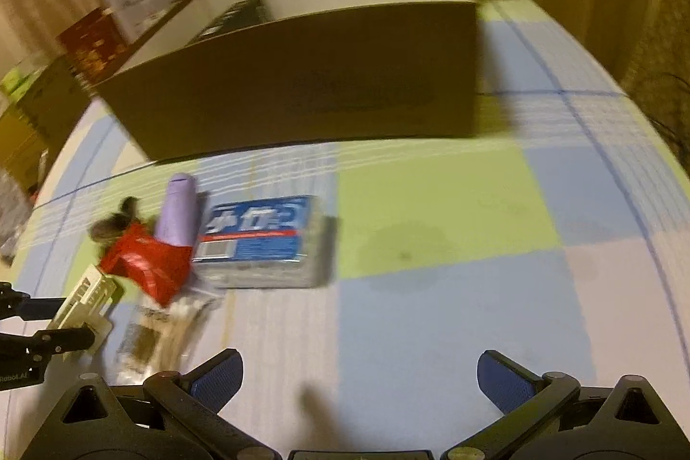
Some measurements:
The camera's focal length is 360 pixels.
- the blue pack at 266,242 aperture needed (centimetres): 5.7
